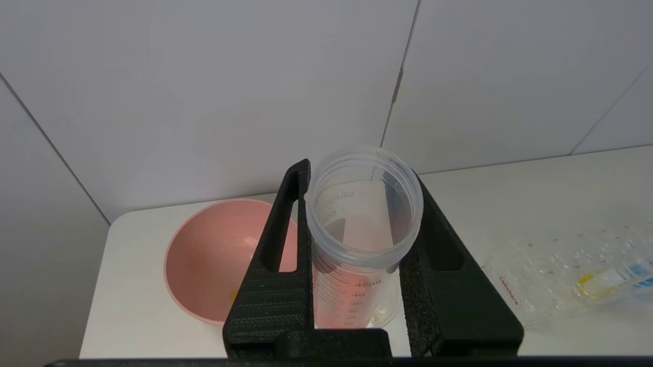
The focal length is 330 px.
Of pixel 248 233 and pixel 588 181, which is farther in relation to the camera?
pixel 588 181

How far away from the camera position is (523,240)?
1.570 ft

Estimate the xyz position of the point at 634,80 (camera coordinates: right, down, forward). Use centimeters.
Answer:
(47.3, -15.2, 49.6)

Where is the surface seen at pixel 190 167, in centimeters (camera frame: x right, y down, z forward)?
(-17.5, -1.7, 43.2)

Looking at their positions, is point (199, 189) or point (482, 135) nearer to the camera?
point (199, 189)

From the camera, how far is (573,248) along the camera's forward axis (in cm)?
45.5

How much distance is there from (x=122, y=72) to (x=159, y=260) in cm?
23.7

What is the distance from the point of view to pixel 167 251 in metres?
0.35

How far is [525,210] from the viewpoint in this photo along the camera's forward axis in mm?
517

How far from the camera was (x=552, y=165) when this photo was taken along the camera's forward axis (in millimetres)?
584

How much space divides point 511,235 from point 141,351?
1.662ft

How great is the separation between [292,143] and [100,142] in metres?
0.22

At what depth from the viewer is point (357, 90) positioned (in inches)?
15.71

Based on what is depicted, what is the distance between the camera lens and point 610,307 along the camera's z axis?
0.42 meters

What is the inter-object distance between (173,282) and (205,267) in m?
0.06

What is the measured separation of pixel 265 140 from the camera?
0.43 m

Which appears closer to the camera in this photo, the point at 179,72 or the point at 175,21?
the point at 175,21

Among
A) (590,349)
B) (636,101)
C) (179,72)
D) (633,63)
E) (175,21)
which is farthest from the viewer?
(636,101)

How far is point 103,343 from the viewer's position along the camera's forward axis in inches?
14.24

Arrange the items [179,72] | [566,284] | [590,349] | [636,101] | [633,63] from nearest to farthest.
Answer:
[179,72], [590,349], [566,284], [633,63], [636,101]

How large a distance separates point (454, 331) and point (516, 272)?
43.0cm

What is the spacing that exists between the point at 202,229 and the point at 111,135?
14.7 cm

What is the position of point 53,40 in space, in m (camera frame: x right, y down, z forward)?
(-0.236, -0.123, 0.285)
